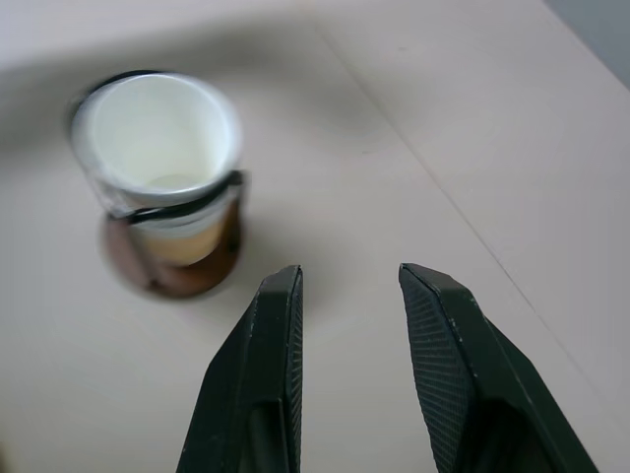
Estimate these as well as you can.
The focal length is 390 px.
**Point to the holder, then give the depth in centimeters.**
(171, 271), 31.3 centimeters

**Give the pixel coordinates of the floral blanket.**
no floral blanket visible

